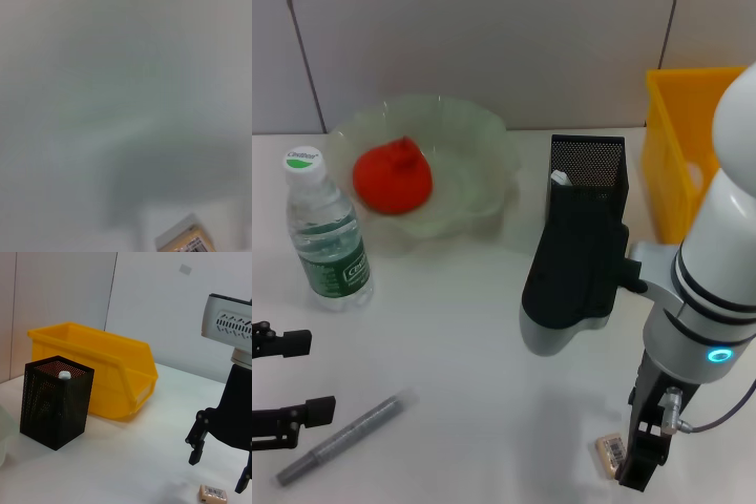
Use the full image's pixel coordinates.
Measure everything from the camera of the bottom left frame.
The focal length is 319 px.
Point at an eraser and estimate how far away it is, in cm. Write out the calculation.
Position in the image: (212, 494)
Edges: (198, 494), (225, 494)
Apparent span = 225 - 198 = 27 px
Real span ≈ 3.4 cm
Depth = focal length * real span / apparent span = 319 * 3.4 / 27 = 40.2 cm
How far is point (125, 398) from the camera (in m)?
0.532
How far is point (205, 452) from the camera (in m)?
0.525
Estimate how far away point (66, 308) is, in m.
0.756
